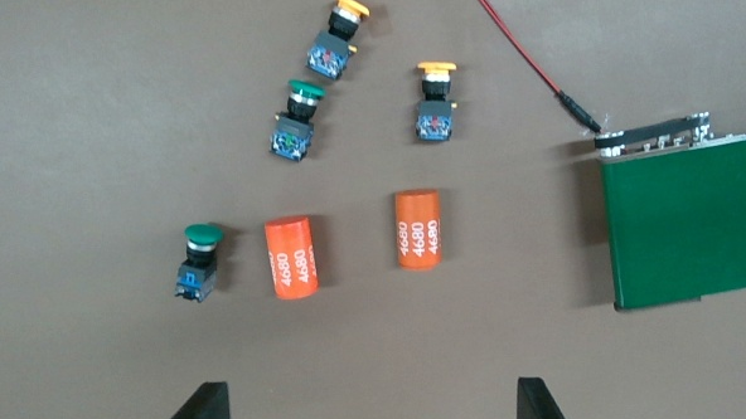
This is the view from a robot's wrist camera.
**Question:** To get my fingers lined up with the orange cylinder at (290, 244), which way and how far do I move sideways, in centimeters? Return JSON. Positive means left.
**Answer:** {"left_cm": 11.0}

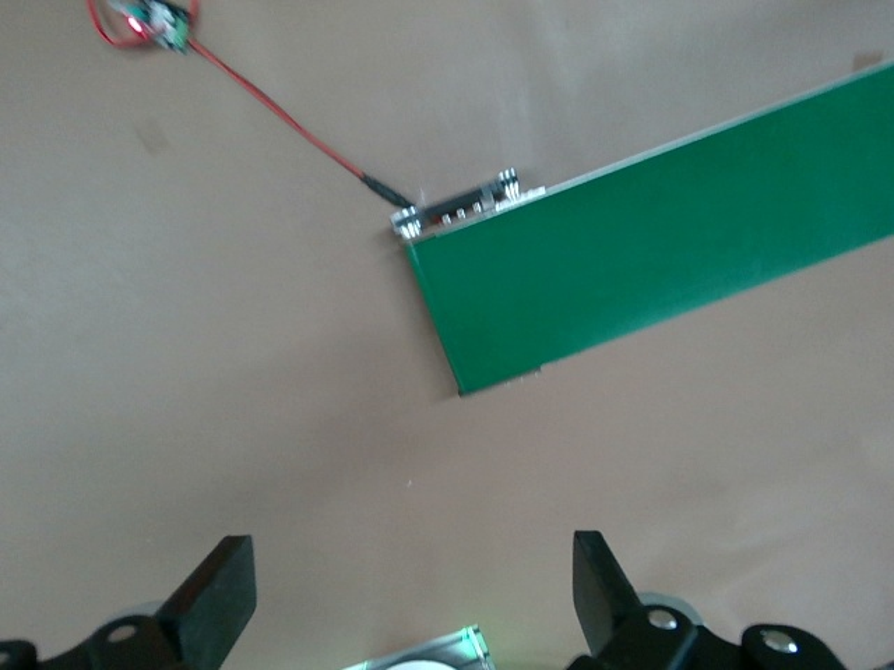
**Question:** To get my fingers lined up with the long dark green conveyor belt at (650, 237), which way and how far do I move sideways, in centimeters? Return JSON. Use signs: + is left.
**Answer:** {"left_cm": -18.7}

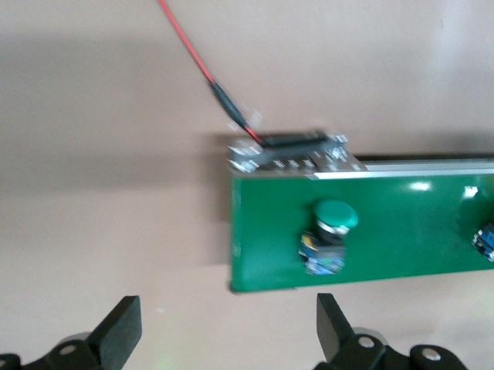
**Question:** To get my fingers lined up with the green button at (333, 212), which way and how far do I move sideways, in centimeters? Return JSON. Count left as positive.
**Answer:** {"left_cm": -9.3}

